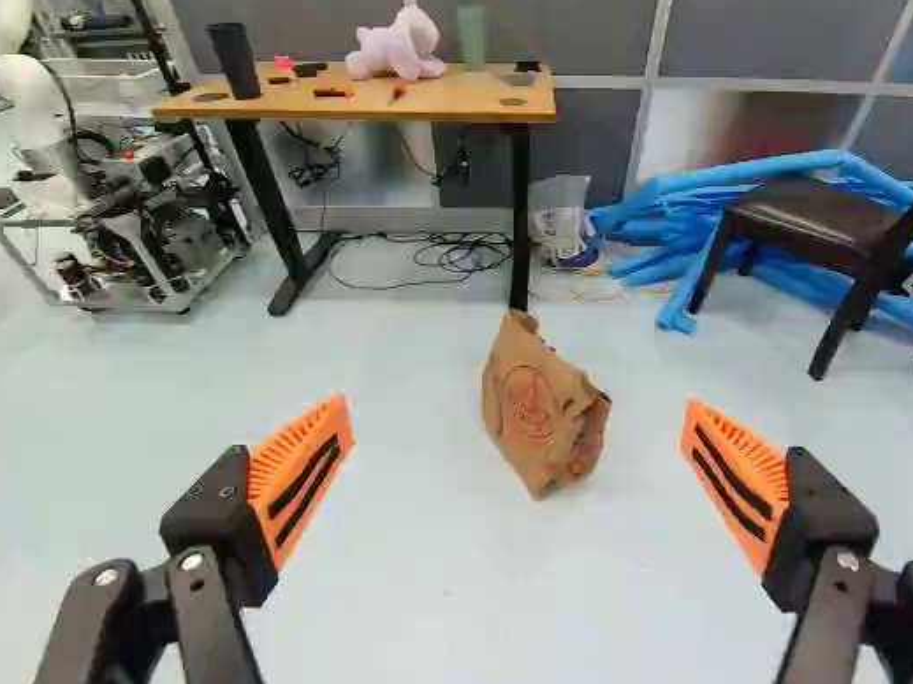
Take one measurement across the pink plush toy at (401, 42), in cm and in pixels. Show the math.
Physical span: about 24.2 cm
Endpoints: (357, 42), (438, 42)
Span in the image = 438 - 357 = 81 px
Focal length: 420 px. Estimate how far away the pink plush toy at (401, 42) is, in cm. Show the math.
Distance from the camera = focal length * physical span / span in the image = 420 * 24.2 / 81 = 125.5 cm
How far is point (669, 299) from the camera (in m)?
1.513
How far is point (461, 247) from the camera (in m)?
1.897
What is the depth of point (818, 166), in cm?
141.8
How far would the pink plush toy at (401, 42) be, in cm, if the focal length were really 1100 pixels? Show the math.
Distance from the camera = focal length * physical span / span in the image = 1100 * 24.2 / 81 = 328.6 cm
